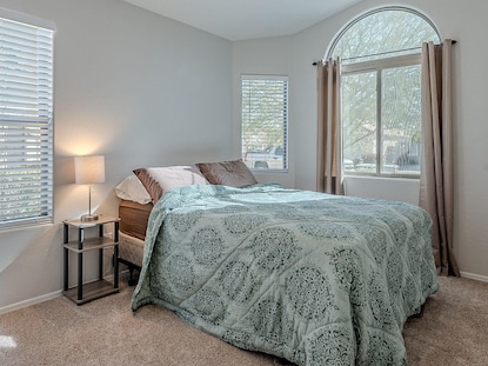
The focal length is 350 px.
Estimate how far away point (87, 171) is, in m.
2.783
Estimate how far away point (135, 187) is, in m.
3.166
